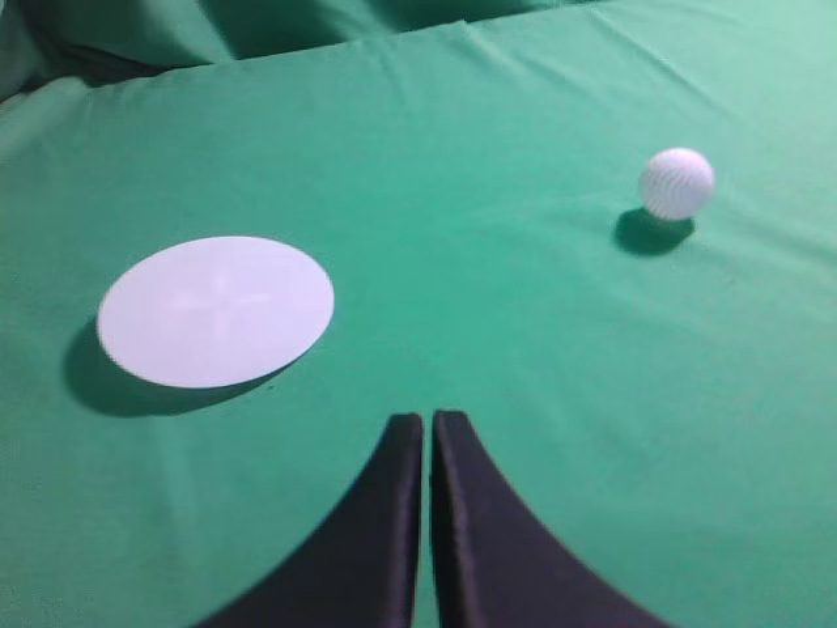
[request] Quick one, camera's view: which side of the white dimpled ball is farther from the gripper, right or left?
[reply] right
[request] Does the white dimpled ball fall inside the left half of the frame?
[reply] no
